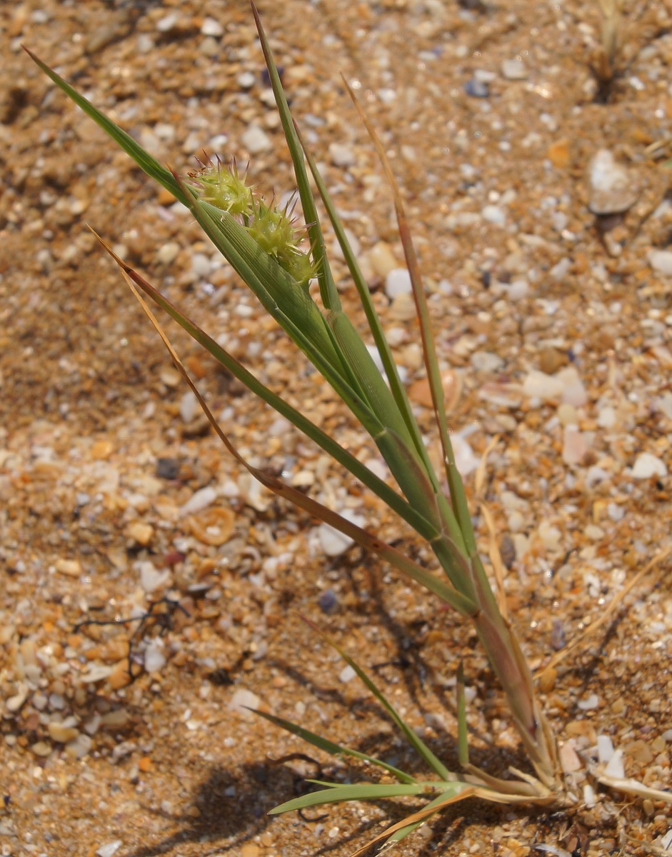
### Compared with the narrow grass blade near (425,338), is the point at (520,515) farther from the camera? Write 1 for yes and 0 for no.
1

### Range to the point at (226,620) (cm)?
17.2 cm from the camera.

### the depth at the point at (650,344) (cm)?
Maybe 18.6 cm.

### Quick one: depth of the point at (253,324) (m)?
0.192 m, roughly.

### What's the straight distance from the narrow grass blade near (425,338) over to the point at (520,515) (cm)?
Somewhere around 5.2 cm.

